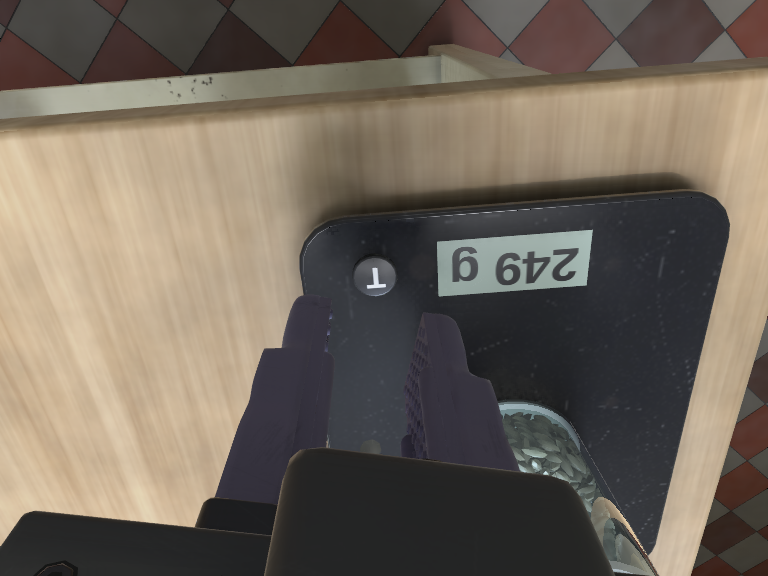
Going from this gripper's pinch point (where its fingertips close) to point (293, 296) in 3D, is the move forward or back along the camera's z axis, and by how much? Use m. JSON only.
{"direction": "forward", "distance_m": 0.077}

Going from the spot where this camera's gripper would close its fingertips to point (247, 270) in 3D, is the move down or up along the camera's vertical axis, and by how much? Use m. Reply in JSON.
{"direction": "up", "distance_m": 0.024}

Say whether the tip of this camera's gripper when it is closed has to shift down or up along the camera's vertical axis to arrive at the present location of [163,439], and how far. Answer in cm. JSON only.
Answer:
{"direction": "down", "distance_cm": 6.1}

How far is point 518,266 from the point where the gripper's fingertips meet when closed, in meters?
0.08

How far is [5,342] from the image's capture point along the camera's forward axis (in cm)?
24.2

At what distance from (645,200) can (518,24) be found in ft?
2.94

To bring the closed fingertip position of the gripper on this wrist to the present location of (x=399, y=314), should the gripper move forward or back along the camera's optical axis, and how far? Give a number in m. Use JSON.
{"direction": "forward", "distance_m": 0.061}

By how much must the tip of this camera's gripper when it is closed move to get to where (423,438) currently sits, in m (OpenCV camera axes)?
(0.013, 0.018, -0.035)

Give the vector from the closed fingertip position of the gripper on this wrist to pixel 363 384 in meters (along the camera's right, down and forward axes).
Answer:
(-0.005, 0.026, 0.077)

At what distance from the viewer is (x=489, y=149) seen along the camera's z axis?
206 millimetres

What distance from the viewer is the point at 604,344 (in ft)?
0.75

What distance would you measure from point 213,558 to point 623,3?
3.713 feet

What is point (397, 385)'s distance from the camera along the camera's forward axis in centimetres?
23.5

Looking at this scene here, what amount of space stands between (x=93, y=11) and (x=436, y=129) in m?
1.00

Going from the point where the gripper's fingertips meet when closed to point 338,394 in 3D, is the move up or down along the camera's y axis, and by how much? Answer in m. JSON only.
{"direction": "down", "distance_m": 0.031}

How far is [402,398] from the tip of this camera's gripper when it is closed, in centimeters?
8.9

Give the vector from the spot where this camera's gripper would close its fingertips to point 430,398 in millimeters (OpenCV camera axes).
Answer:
(15, 8, -40)

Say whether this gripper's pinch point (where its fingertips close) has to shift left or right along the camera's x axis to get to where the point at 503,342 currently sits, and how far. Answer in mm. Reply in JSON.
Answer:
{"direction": "right", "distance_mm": 55}

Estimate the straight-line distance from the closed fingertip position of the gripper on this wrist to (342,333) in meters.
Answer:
0.07

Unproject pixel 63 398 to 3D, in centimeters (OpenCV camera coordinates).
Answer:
(-15.6, 5.4, 25.7)
